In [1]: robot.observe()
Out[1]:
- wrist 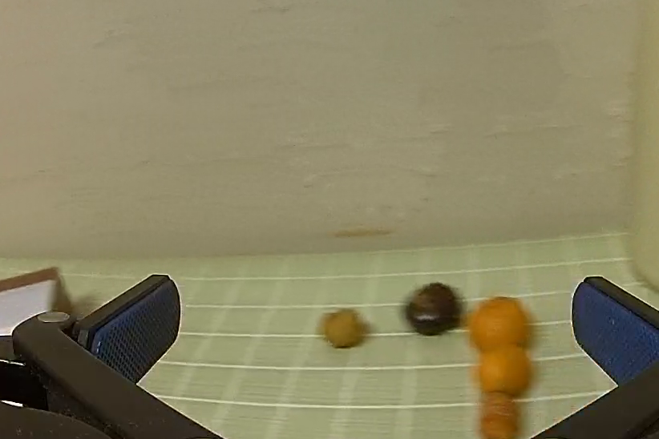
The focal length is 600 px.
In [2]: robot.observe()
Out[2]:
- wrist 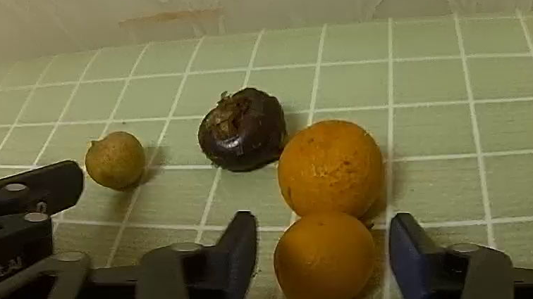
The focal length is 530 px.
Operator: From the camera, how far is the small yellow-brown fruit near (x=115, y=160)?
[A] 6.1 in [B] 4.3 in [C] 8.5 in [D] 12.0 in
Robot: [C]
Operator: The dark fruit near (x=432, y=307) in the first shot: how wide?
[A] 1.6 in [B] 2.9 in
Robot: [A]
